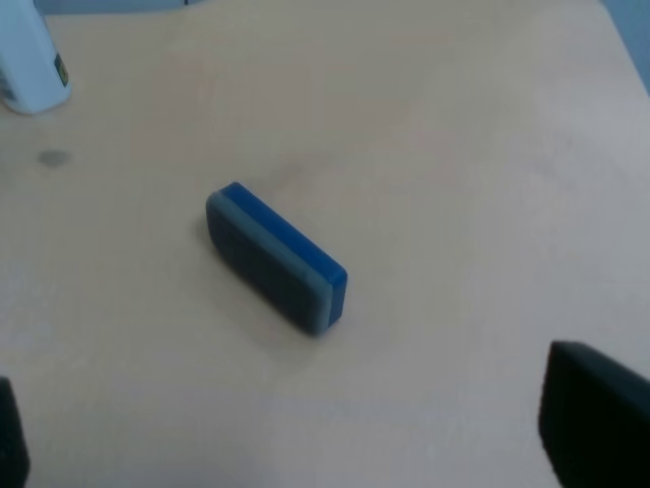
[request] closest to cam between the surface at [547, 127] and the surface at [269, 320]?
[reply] The surface at [269, 320] is closer.
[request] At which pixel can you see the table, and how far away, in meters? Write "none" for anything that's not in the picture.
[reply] [457, 154], 0.498 m
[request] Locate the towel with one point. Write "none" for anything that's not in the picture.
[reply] none
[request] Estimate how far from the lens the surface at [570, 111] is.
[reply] Its depth is about 0.528 m.
